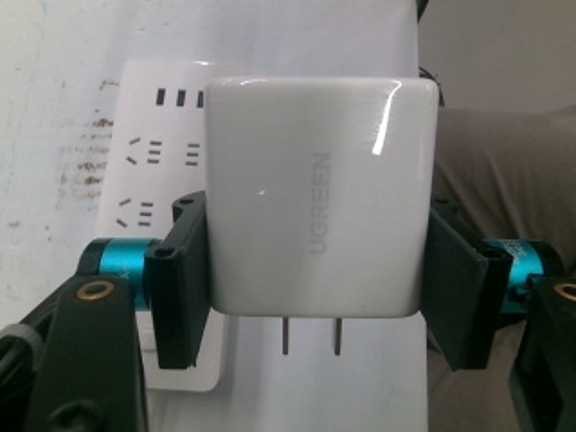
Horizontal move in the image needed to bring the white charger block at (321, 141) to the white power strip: left.
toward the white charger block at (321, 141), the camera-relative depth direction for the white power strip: closer
